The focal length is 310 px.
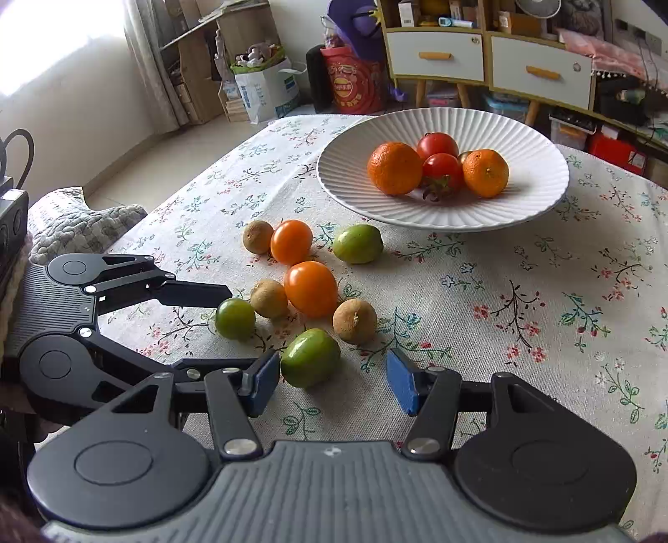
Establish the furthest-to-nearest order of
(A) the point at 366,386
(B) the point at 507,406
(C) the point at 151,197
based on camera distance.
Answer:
(C) the point at 151,197 > (A) the point at 366,386 > (B) the point at 507,406

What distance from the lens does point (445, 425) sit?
0.063 m

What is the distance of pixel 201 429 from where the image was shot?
15.7cm

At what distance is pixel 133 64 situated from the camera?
1.443 metres

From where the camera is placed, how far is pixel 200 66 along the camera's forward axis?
62.45 inches

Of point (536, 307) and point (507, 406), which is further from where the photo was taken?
point (536, 307)

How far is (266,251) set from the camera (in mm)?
250

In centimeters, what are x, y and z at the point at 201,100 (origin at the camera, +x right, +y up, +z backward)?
(-89.9, 126.5, -173.4)

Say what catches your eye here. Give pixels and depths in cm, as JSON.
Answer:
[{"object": "grey quilted cushion", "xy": [84, 222], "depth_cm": 32.3}, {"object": "white ribbed plate", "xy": [342, 176], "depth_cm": 23.6}]

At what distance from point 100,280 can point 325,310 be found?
0.145m

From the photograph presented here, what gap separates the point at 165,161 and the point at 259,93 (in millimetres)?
675

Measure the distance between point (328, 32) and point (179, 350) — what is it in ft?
4.655

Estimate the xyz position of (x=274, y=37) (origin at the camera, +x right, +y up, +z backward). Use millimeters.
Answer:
(-322, 1393, -1328)

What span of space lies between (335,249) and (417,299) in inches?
2.61

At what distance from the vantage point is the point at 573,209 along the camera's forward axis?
0.681 feet

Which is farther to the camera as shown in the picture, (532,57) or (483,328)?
(532,57)

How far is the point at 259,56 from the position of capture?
120.0cm

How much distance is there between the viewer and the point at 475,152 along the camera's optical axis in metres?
0.197
